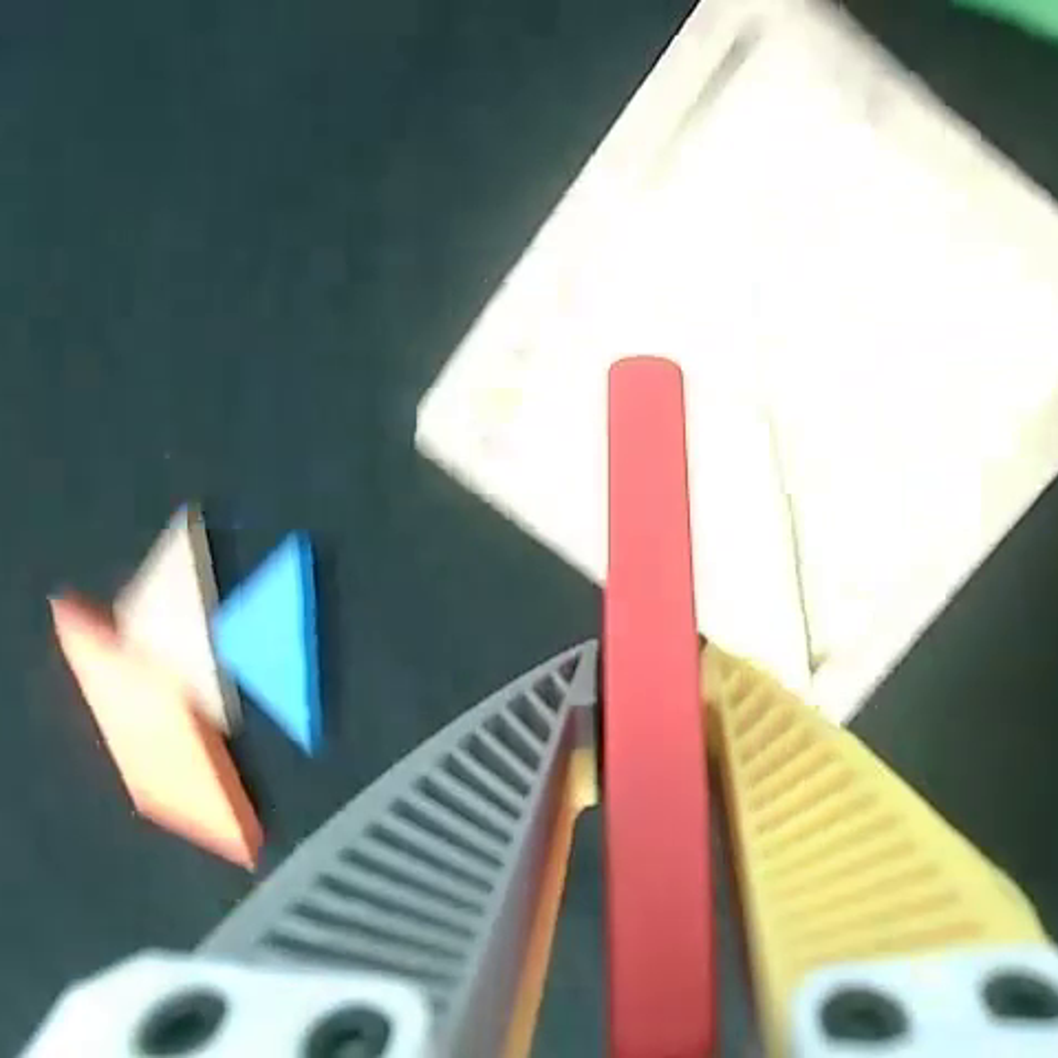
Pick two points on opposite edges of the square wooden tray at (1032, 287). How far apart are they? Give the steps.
True size ≈ 12.2 cm
Edges: (576, 182), (996, 543)
Size in pixels = √((996 - 576)² + (543 - 182)²) = 554 px
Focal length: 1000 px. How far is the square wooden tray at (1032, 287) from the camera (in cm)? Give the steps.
Distance from the camera = focal length · true size / size in pixels = 1000 · 12.2 / 554 = 22.0 cm
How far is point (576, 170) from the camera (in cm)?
22.1
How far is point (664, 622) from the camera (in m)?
0.105
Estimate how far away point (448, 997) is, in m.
0.074
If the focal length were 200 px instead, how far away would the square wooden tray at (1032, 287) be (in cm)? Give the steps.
Distance from the camera = focal length · true size / size in pixels = 200 · 12.2 / 554 = 4.4 cm
